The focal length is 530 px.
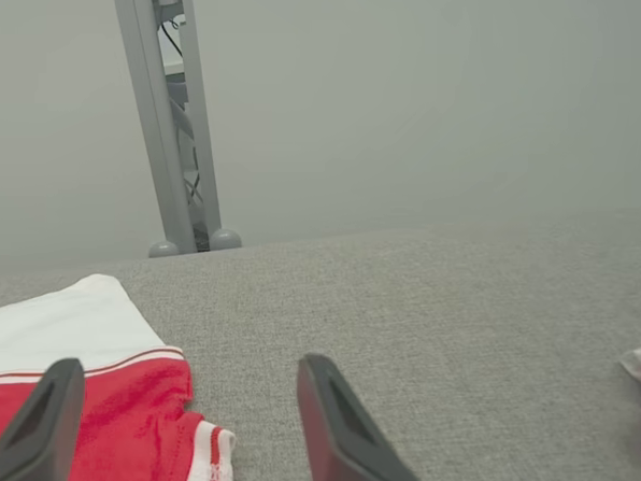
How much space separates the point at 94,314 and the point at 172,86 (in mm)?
372

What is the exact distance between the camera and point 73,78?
0.539 m

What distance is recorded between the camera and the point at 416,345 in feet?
0.799

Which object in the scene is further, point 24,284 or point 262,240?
point 262,240

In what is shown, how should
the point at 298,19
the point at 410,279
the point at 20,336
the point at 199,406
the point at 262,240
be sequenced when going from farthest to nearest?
the point at 262,240 > the point at 298,19 > the point at 410,279 > the point at 20,336 > the point at 199,406

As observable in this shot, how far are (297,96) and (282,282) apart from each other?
1.124 ft

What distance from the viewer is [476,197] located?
0.679 metres

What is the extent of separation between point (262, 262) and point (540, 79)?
42.6 centimetres

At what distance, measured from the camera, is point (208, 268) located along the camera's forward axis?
0.322 metres

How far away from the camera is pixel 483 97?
631mm

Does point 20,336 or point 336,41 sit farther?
point 336,41

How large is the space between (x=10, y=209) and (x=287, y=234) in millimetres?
334

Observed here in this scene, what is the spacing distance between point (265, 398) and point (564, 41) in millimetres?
543

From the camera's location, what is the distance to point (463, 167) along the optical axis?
2.164 feet

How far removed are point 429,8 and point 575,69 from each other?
166 mm

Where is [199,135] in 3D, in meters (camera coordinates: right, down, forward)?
(-0.134, -0.118, 0.597)

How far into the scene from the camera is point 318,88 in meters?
0.599

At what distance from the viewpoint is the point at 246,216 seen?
0.646m

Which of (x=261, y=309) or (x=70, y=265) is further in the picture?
(x=70, y=265)

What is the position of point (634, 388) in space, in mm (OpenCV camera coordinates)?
(114, 56, 221)

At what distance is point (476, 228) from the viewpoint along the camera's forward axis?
0.361 meters

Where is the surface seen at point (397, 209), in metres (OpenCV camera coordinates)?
(0.084, -0.034, 0.669)

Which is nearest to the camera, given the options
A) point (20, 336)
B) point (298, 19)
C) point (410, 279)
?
point (20, 336)
